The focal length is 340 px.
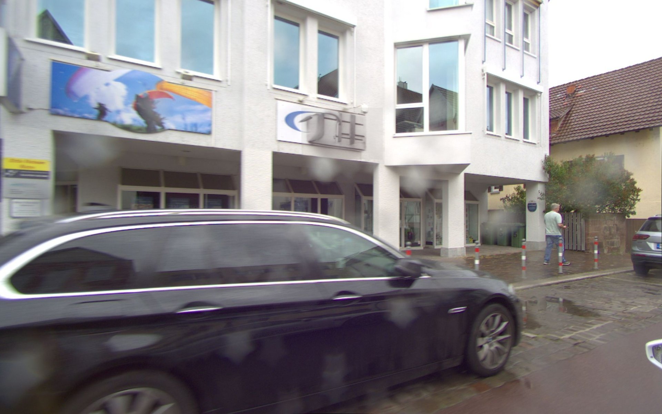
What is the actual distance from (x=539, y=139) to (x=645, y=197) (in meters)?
9.42

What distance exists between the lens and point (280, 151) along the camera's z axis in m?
9.08

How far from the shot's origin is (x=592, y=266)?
9663 mm

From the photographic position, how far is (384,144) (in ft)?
33.4

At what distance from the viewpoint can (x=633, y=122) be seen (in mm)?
18483

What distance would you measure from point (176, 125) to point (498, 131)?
11.5 m

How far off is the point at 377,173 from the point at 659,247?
7.51m

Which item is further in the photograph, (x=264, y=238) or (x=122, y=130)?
(x=122, y=130)

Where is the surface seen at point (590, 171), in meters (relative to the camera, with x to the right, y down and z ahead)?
(10.19, -1.43, 13.46)

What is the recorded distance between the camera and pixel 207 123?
25.6ft

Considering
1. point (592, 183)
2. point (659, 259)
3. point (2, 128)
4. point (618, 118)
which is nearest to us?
point (2, 128)

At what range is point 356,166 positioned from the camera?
11858mm

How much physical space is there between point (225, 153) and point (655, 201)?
22293 millimetres

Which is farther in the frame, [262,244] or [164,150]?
[164,150]

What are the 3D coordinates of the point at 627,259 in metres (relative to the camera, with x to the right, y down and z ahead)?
(8.12, 1.32, 9.37)

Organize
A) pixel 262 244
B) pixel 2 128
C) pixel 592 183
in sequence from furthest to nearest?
pixel 592 183 > pixel 2 128 > pixel 262 244

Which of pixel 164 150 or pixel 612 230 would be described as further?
pixel 612 230

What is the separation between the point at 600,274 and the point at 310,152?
8.31m

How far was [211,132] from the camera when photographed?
7.88 meters

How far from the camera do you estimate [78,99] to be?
659cm

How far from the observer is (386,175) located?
33.8ft

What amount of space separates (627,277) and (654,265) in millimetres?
2950

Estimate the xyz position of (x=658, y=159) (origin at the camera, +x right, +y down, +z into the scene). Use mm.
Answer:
(17663, -2634, 18468)
